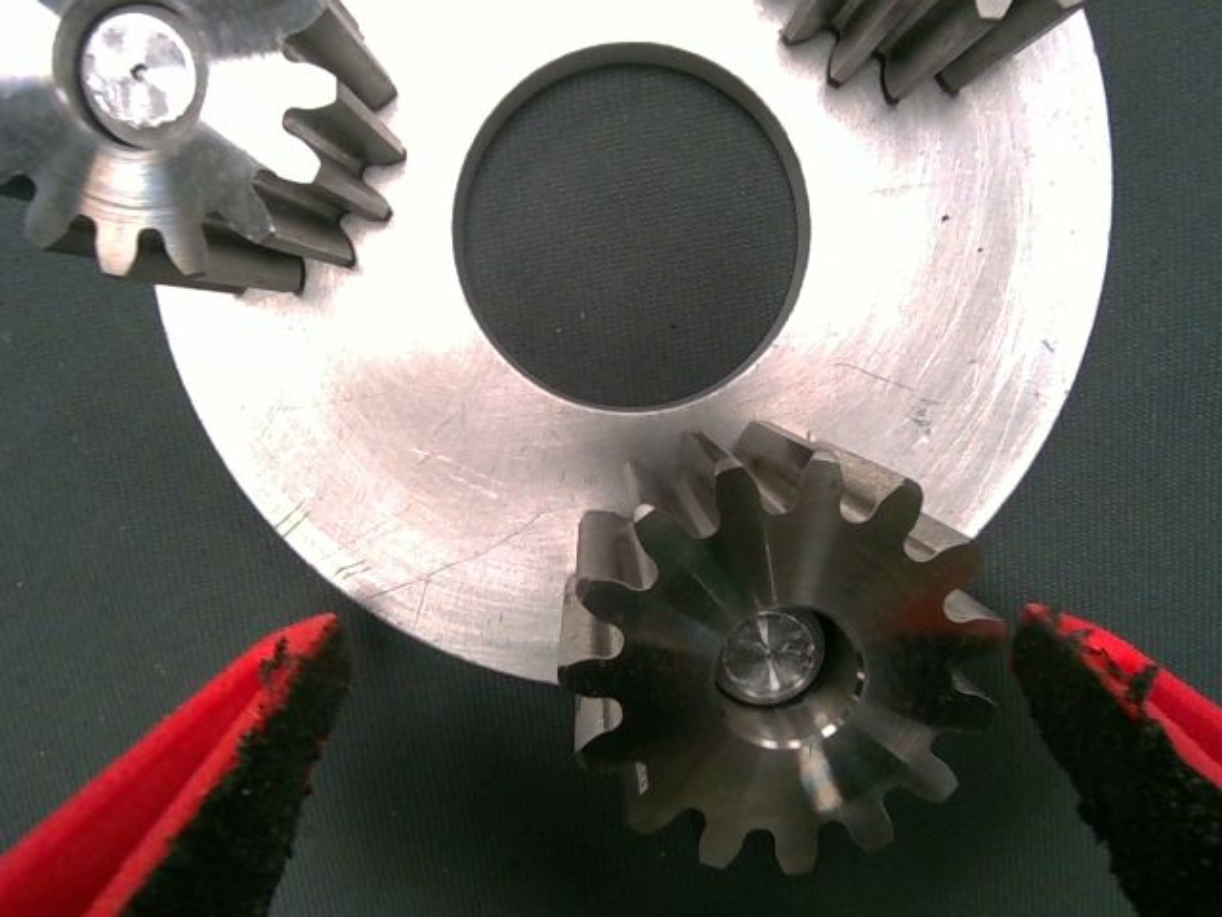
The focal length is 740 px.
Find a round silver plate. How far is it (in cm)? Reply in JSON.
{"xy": [382, 461], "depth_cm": 10.9}
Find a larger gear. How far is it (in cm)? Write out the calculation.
Location: (774, 669)
Opposite edges: (566, 611), (980, 694)
Size in the image = sqrt((980 - 566)^2 + (694 - 611)^2) = 422 px
Physical size: about 5.0 cm
Distance from the camera = focal length * physical size / size in the image = 740 * 5.0 / 422 = 8.8 cm
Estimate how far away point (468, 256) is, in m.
0.111
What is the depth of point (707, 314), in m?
0.113
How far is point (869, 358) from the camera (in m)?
0.110
